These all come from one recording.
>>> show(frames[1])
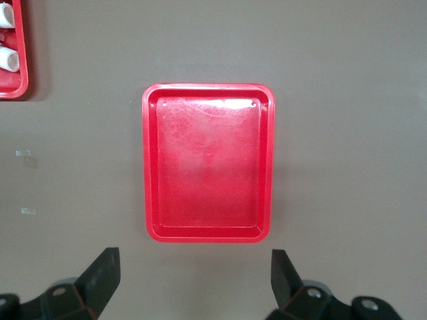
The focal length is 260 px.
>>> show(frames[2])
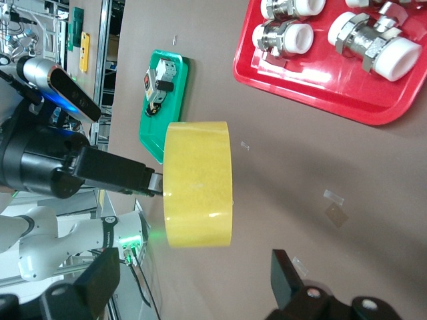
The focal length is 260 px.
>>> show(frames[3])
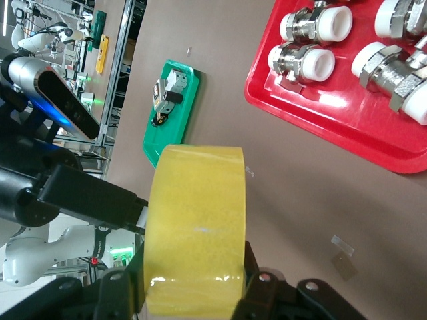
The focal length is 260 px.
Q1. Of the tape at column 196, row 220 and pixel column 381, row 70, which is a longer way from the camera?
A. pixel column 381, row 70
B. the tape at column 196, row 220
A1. A.

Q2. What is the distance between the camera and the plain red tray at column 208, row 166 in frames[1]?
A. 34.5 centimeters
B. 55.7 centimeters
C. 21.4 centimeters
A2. B.

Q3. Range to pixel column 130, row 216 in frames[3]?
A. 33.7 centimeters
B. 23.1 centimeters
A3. B.

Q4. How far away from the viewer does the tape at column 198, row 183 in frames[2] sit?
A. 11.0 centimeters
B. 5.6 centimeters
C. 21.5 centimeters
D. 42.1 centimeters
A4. C.

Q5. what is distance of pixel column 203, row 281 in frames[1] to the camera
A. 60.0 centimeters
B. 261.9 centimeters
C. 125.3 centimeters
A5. A.

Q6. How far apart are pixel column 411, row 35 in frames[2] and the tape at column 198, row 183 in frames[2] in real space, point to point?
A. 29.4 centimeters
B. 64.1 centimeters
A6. A.

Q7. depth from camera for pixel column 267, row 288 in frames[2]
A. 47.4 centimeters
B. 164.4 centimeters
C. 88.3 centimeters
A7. A.

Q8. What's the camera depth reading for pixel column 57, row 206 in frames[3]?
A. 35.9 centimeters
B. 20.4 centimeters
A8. B.

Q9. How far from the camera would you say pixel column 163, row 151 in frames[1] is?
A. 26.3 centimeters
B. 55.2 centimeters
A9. B.

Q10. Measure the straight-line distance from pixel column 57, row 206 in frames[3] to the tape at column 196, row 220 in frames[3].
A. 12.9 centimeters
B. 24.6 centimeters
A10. A.

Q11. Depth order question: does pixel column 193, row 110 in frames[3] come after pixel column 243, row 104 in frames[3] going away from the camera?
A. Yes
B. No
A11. A.

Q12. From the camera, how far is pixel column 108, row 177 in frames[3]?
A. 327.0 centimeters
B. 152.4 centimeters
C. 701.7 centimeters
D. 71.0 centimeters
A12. B.

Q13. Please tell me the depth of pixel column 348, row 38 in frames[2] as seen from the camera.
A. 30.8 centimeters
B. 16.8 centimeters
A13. A.

